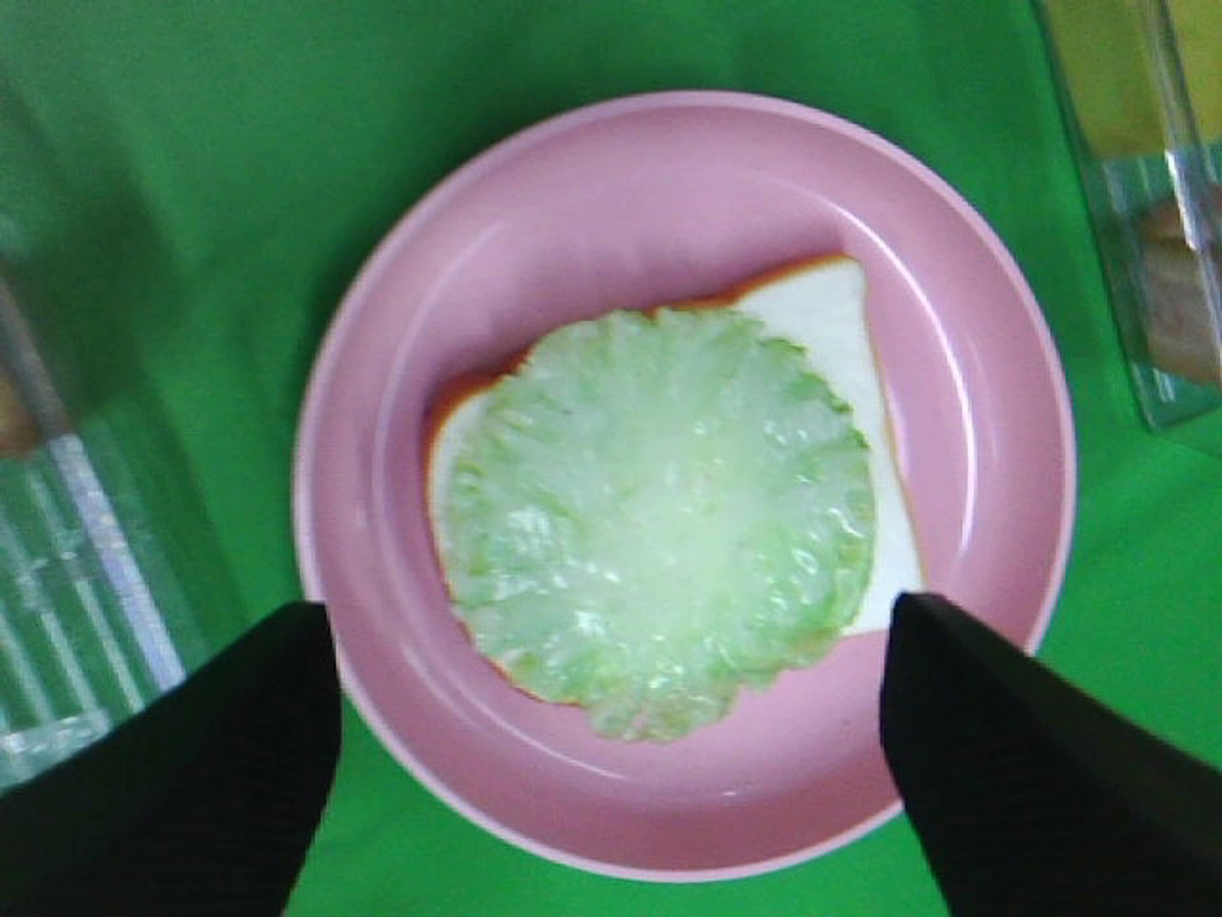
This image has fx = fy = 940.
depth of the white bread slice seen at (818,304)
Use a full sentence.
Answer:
The distance from the camera to the white bread slice seen at (818,304) is 25.3 cm.
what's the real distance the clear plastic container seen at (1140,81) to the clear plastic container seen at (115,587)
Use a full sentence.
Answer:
The Euclidean distance from the clear plastic container seen at (1140,81) to the clear plastic container seen at (115,587) measures 30.1 cm.
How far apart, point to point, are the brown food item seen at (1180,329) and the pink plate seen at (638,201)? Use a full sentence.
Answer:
The pink plate seen at (638,201) lies at a distance from the brown food item seen at (1180,329) of about 16.2 cm.
